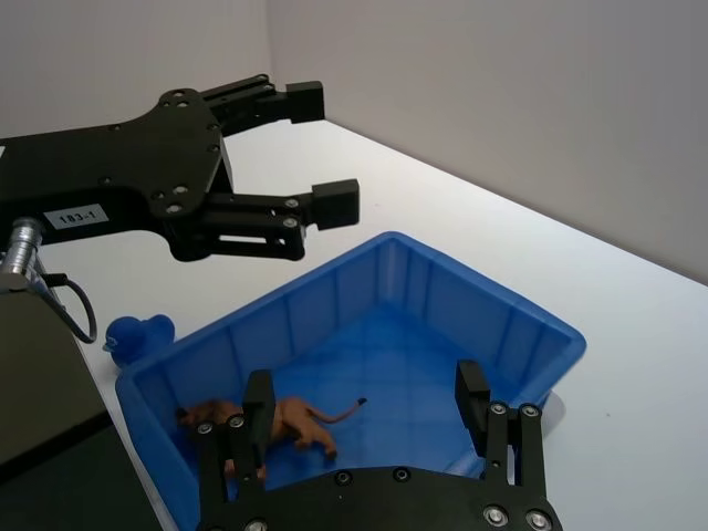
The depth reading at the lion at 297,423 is 283 mm.
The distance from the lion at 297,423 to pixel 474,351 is 157 mm.
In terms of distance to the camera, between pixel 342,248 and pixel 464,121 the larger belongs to pixel 464,121.
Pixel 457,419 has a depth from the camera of 313 mm.
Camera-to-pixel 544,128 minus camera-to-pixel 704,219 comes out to 86 mm.
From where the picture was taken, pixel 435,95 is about 604 mm away.
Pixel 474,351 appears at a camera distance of 355 mm.
